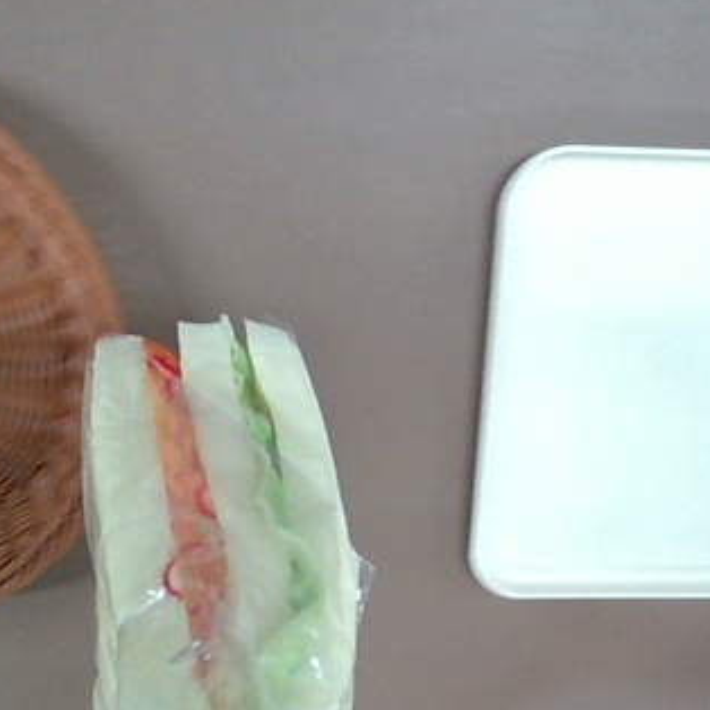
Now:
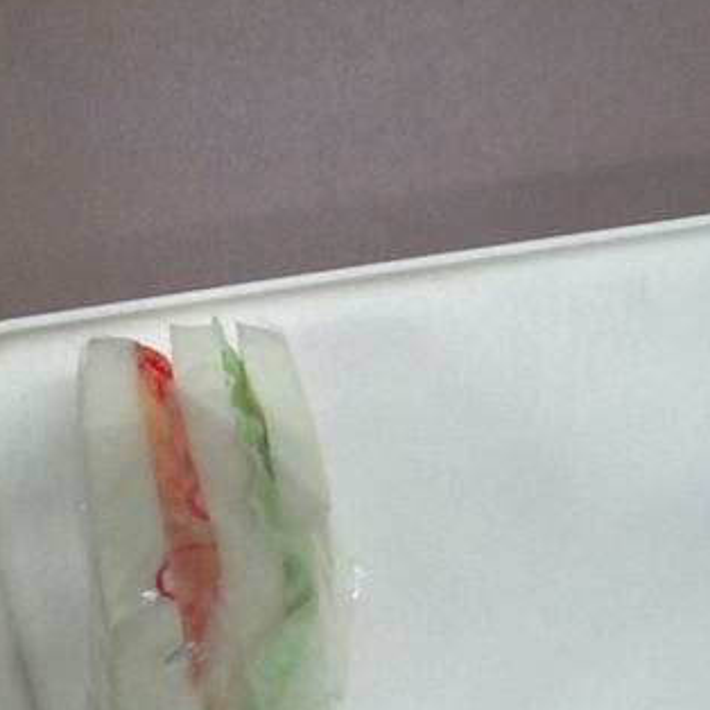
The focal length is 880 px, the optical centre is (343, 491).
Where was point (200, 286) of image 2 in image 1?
[675, 143]
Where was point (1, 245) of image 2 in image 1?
[577, 98]
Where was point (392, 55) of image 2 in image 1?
out of view
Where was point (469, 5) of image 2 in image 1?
out of view
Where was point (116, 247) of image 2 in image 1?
[637, 112]
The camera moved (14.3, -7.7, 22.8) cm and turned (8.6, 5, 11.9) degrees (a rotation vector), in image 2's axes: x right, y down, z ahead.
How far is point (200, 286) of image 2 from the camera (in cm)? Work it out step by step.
In image 1: (675, 143)
Lens distortion: small
With the camera's turn undone = (675, 143) rotated by (-8.6, -5, -11.9) degrees = (517, 246)
Parallax in x = 517 - 200 = 317 px
Pixels from centre = 517 - 343 = 174 px
Depth = (focal length * move right - pixels from centre * move ahead) / parallax = (880 * 14.3 - 174 * 22.8) / 317 = (12584 - 3967.2) / 317 = 8616.8 / 317 = 27.2 cm
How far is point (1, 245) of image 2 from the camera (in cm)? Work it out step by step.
In image 1: (577, 98)
Lens distortion: small
With the camera's turn undone = (577, 98) rotated by (-8.6, -5, -11.9) degrees = (420, 223)
Parallax in x = 420 - 1 = 419 px
Pixels from centre = 420 - 343 = 77 px
Depth = (focal length * move right - pixels from centre * move ahead) / parallax = (880 * 14.3 - 77 * 22.8) / 419 = (12584 - 1755.6) / 419 = 10828.4 / 419 = 25.8 cm
